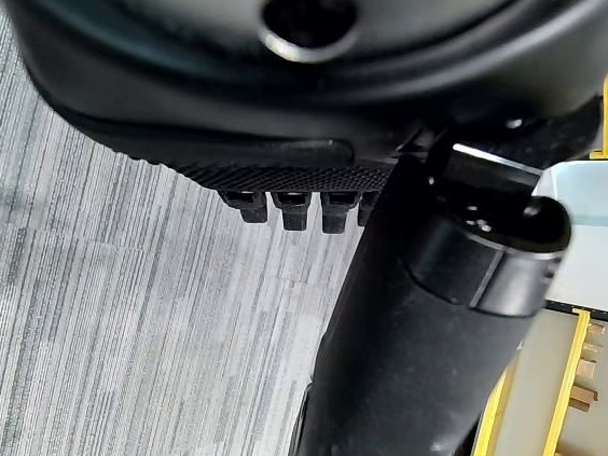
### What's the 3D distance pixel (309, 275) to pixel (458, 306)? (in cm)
Around 86.7 cm.

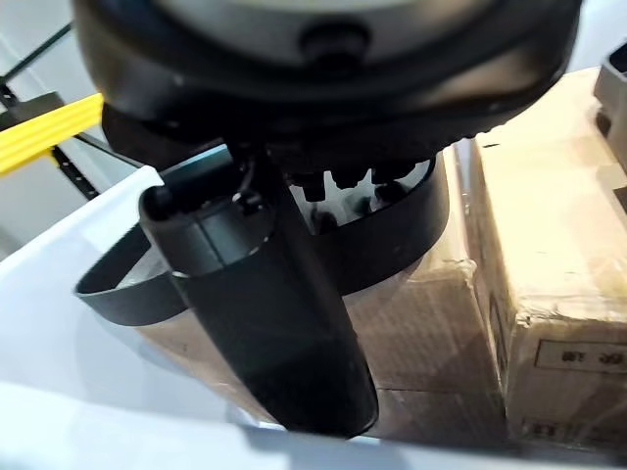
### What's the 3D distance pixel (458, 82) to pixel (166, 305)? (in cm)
Around 15.7 cm.

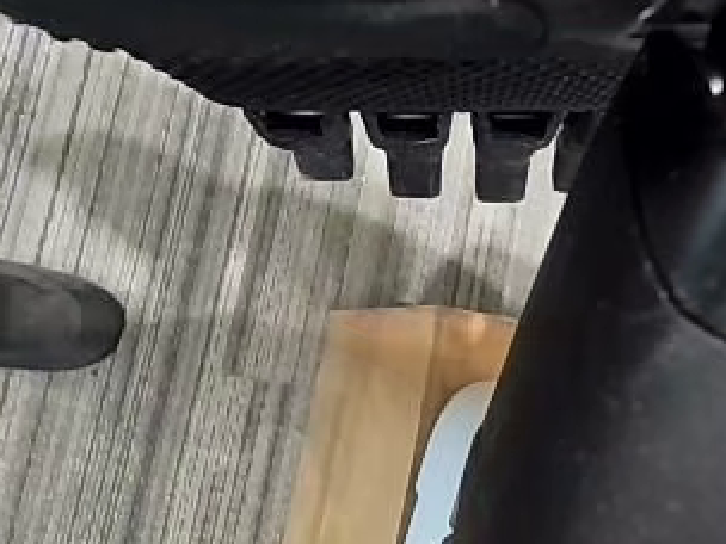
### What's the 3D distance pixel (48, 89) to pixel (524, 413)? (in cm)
Around 53.0 cm.

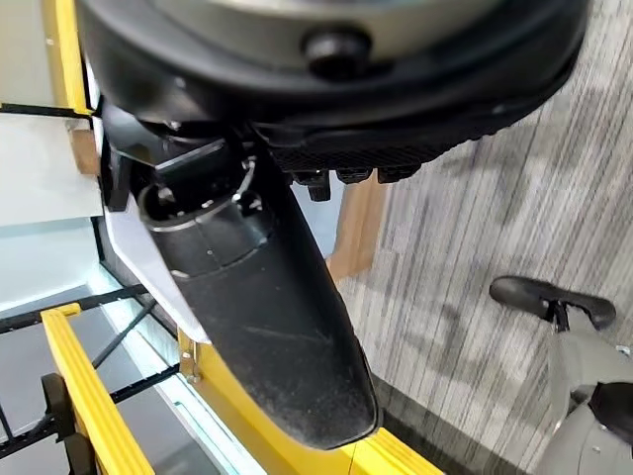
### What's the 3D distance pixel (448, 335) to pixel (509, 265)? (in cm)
Around 21.1 cm.

